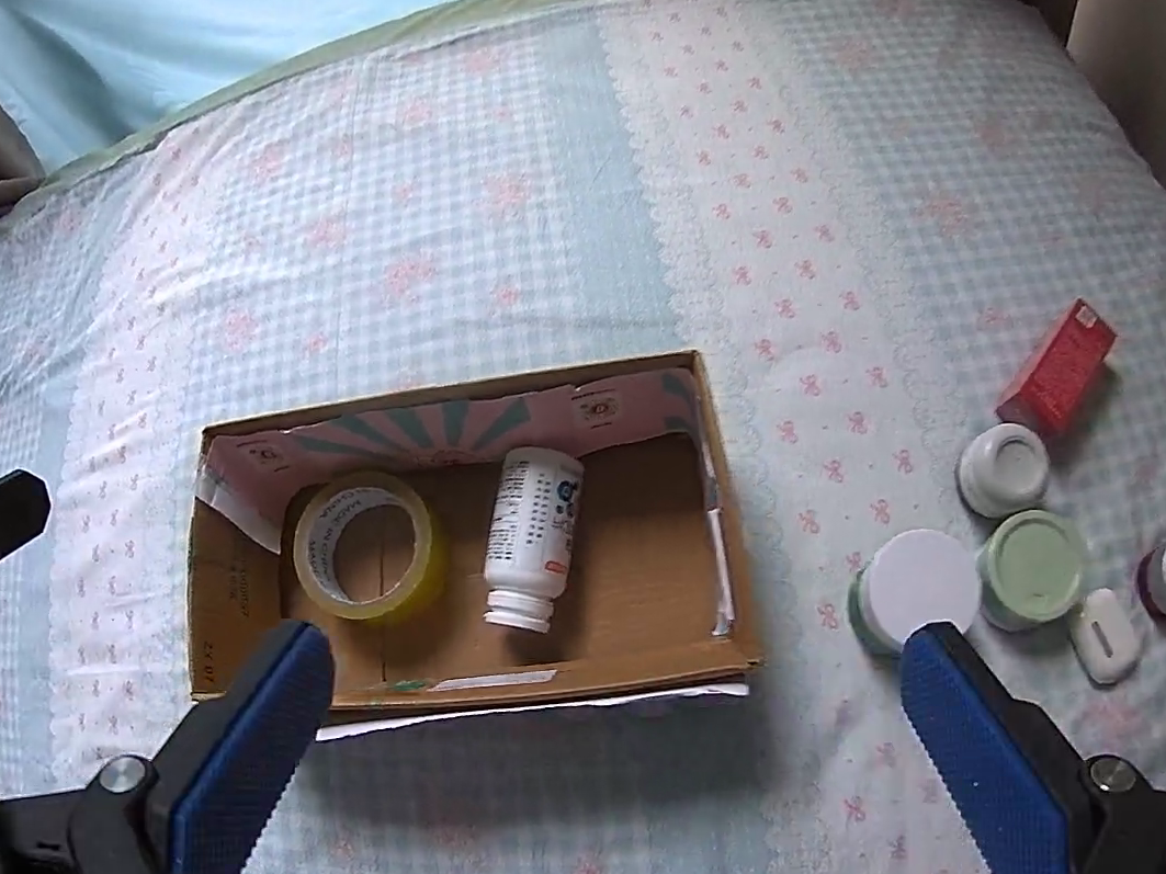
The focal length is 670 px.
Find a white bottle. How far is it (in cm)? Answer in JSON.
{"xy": [529, 557], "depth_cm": 37.3}
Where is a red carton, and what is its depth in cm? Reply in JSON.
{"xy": [1040, 398], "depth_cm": 36.7}
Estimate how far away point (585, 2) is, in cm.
60.6
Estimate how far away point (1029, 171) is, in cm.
46.8
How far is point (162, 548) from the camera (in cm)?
45.2
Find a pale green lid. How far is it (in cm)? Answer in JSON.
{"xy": [1034, 557], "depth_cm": 33.8}
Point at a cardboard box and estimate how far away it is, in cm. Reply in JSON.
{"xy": [656, 601], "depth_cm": 39.6}
